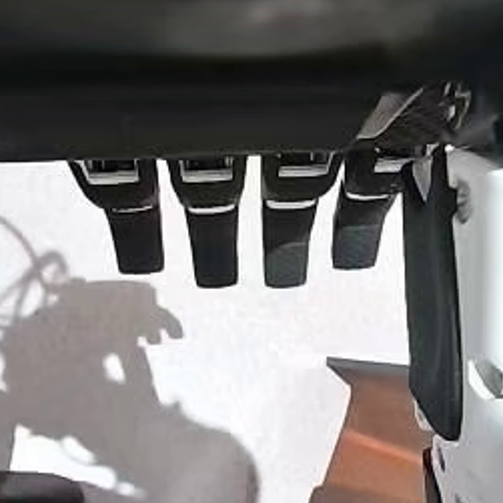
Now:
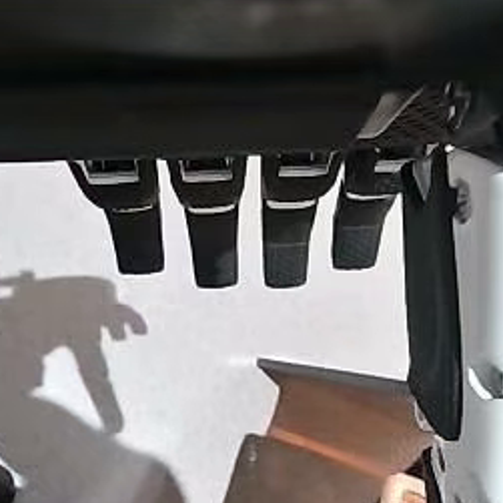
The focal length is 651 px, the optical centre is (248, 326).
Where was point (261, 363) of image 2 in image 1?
[331, 363]
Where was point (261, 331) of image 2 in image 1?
[329, 330]
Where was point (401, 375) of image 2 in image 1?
hidden
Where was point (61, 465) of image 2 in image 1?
[131, 473]
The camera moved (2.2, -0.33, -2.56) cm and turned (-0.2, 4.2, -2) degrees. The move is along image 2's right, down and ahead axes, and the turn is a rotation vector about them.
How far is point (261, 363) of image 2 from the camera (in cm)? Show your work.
Same point in image 1: (331, 363)
Lens distortion: small
Corrected for the turn = (331, 363) rotated by (0.2, -4.2, 2) degrees = (282, 363)
Disparity in x = 282 − 261 = 21 px
Pixels from centre = 282 − 248 = 34 px
Depth = (focal length × move right − pixels from centre × move ahead) ÷ disparity = (651 × 2.2 − 34 × (-2.56)) ÷ 21 = (1432.2 − (-87.04)) ÷ 21 = 1519.24 ÷ 21 = 72.3 cm
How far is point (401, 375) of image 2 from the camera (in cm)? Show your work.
Same point in image 1: hidden, so can't triangulate
Depth ≈ 78.7 cm
